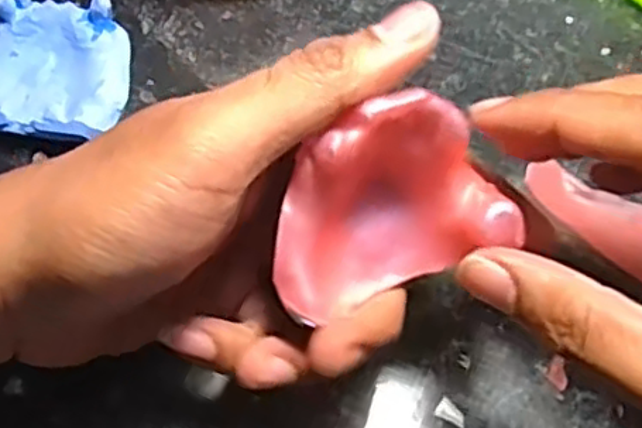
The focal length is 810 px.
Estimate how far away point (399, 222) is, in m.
0.191
